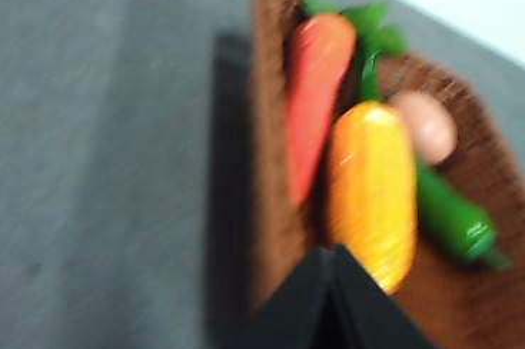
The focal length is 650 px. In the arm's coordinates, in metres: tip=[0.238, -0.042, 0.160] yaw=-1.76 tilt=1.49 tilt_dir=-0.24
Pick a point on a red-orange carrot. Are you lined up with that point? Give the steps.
Red-orange carrot: pixel (319, 96)
Where the gripper would land if lowered straight down: below the image
Offset right in the image ≈ 0.036 m
Offset up in the image ≈ 0.252 m
Image right, in the arm's axes = (cos(yaw), sin(yaw)) = (cos(-1.76), sin(-1.76)) = (-0.188, -0.982)
Image up, in the arm's axes = (-sin(yaw), cos(yaw)) = (0.982, -0.188)
Move = offset right × image right + offset up × image up = 0.036 × (-0.188, -0.982) + 0.252 × (0.982, -0.188) = (0.241, -0.083) m
Target = tip + move = (0.238, -0.042) + (0.241, -0.083) = (0.479, -0.125) m
Distance to move = √(0.241² + (-0.083)²) = 0.255 m
Lined up (within 0.02 m)? 0.255 ≥ 0.02, so no
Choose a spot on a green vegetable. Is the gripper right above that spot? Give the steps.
Green vegetable: pixel (455, 218)
Where the gripper would land if lowered straight down: below the image
Offset right in the image ≈ 0.138 m
Offset up in the image ≈ 0.219 m
Image right, in the arm's axes = (cos(yaw), sin(yaw)) = (cos(-1.76), sin(-1.76)) = (-0.188, -0.982)
Image up, in the arm's axes = (-sin(yaw), cos(yaw)) = (0.982, -0.188)
Move = offset right × image right + offset up × image up = 0.138 × (-0.188, -0.982) + 0.219 × (0.982, -0.188) = (0.189, -0.177) m
Target = tip + move = (0.238, -0.042) + (0.189, -0.177) = (0.427, -0.219) m
Distance to move = √(0.189² + (-0.177)²) = 0.259 m
Lined up (within 0.02 m)? 0.259 ≥ 0.02, so no
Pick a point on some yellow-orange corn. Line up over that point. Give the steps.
Yellow-orange corn: pixel (372, 189)
Where the gripper would land if lowered straight down: below the image
Offset right in the image ≈ 0.070 m
Offset up in the image ≈ 0.181 m
Image right, in the arm's axes = (cos(yaw), sin(yaw)) = (cos(-1.76), sin(-1.76)) = (-0.188, -0.982)
Image up, in the arm's axes = (-sin(yaw), cos(yaw)) = (0.982, -0.188)
Move = offset right × image right + offset up × image up = 0.070 × (-0.188, -0.982) + 0.181 × (0.982, -0.188) = (0.165, -0.103) m
Target = tip + move = (0.238, -0.042) + (0.165, -0.103) = (0.403, -0.145) m
Distance to move = √(0.165² + (-0.103)²) = 0.195 m
Lined up to begin with (within 0.02 m)? 0.195 ≥ 0.02, so no
